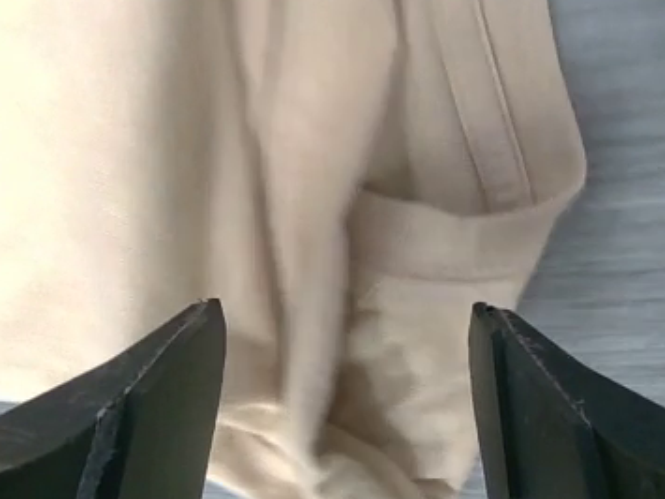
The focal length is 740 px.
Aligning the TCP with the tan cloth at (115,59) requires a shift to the left.
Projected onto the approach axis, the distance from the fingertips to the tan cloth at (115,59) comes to 5.6 centimeters.
